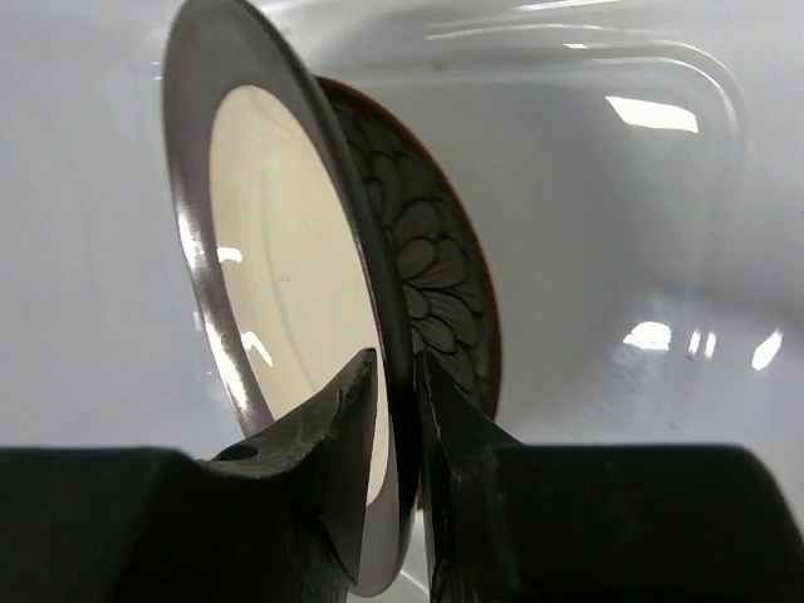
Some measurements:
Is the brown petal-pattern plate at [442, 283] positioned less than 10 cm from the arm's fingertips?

Yes.

